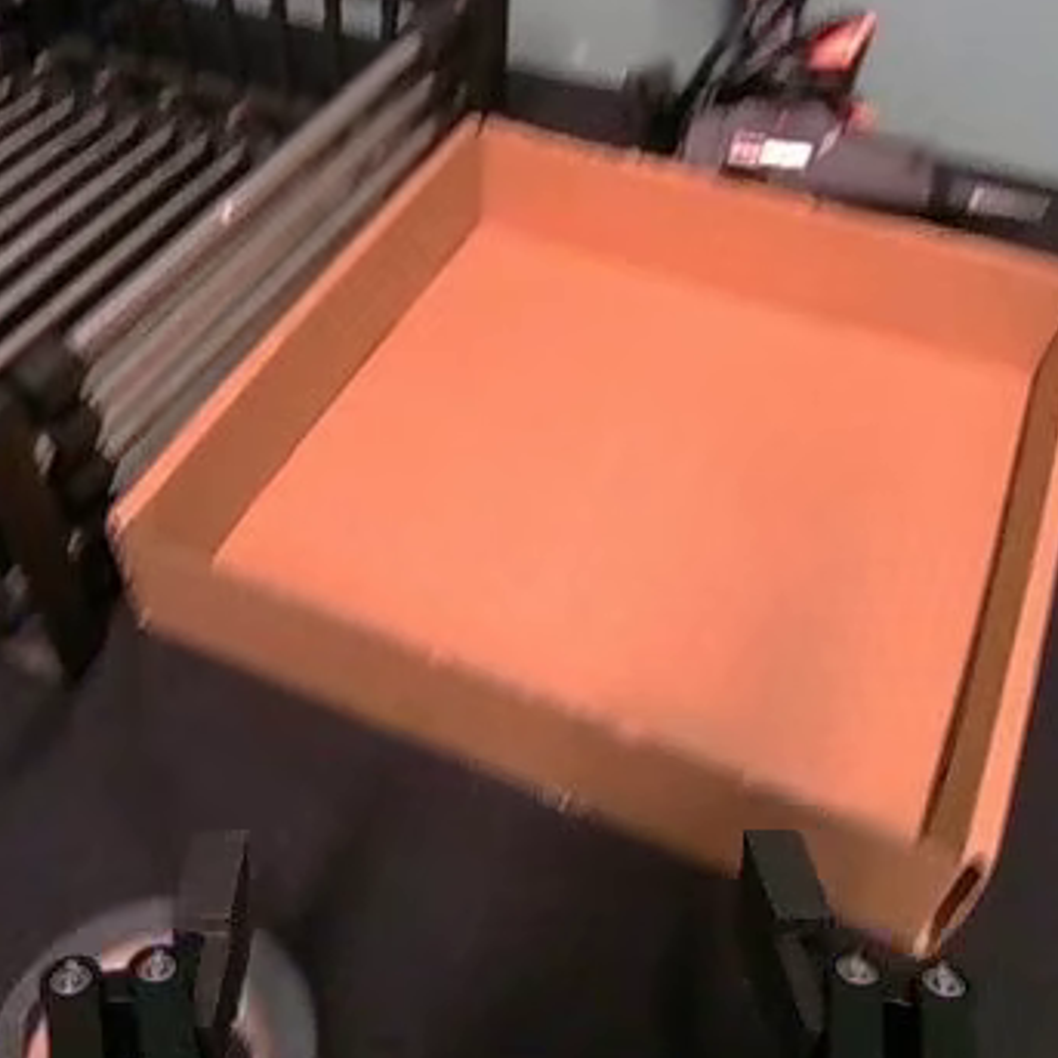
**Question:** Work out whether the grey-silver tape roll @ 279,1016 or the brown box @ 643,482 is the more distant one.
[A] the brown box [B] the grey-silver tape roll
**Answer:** [A] the brown box

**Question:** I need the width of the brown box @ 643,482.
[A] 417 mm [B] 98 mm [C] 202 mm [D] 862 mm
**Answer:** [C] 202 mm

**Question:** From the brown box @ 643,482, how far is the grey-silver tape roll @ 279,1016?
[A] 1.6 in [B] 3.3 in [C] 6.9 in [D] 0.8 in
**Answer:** [C] 6.9 in

